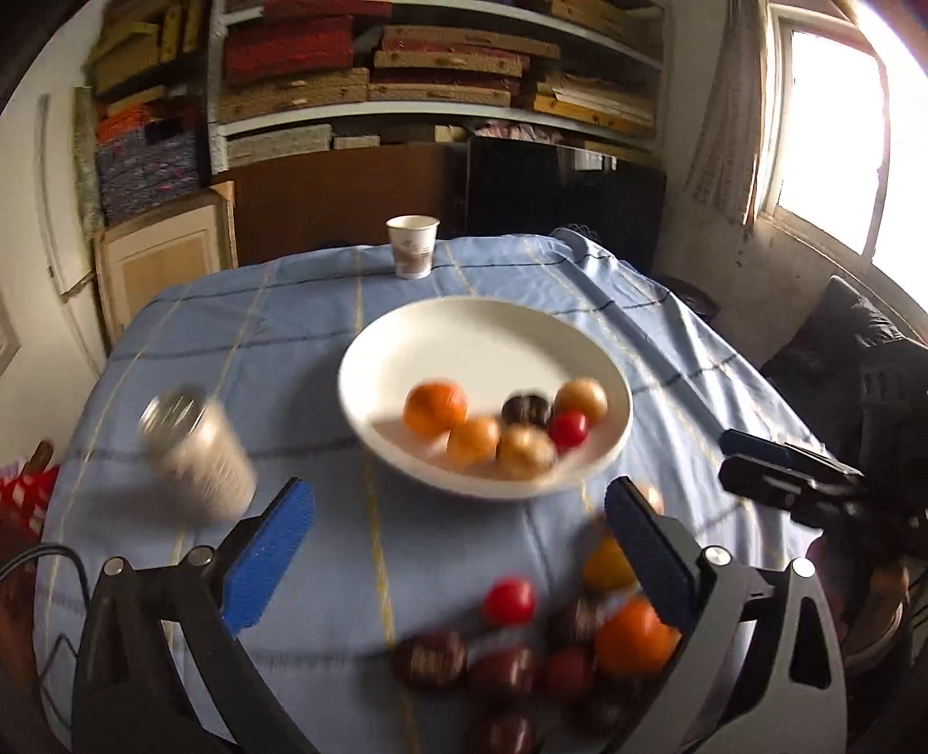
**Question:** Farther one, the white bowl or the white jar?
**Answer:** The white bowl is the more distant one.

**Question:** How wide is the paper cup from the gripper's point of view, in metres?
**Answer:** I'd put it at 0.065 m.

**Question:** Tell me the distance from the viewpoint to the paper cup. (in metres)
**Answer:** The camera is 0.480 m from the paper cup.

